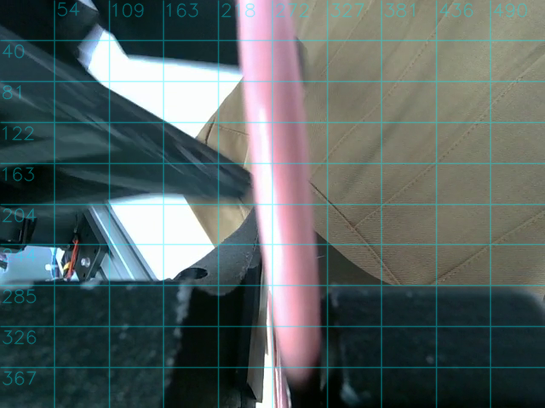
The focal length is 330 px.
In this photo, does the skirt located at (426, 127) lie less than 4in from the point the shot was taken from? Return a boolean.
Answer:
false
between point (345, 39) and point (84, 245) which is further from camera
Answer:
point (84, 245)
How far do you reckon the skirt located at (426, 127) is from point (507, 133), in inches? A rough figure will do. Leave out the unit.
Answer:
2
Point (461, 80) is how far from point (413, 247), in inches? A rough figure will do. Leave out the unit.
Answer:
4
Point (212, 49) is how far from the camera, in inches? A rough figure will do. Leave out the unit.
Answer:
5
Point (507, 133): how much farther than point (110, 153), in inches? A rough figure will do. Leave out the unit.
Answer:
4
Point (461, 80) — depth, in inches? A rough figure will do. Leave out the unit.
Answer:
8
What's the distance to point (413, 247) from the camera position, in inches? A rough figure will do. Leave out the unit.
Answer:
8
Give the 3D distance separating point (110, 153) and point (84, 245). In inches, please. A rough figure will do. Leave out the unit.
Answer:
18
